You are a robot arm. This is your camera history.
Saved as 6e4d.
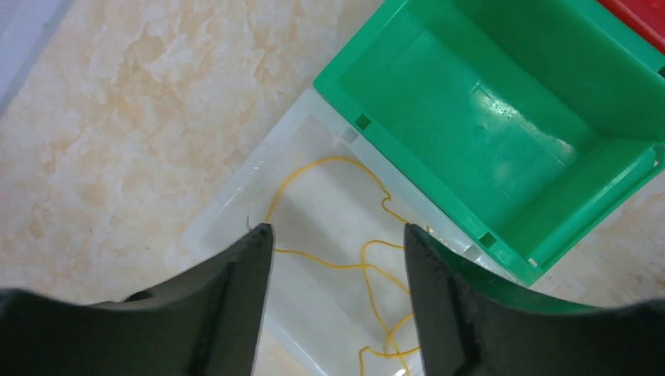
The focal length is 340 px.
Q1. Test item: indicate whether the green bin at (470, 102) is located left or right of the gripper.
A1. Right.

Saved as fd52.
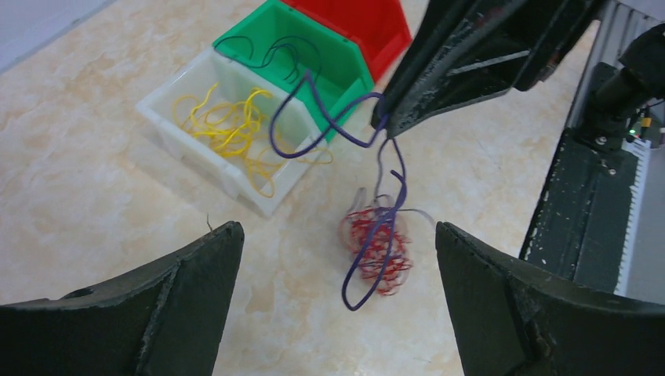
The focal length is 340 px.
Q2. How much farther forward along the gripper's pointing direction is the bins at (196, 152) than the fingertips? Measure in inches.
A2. Roughly 6.9 in.

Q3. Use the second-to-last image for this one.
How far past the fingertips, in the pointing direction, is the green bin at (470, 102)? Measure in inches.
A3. Roughly 4.8 in.

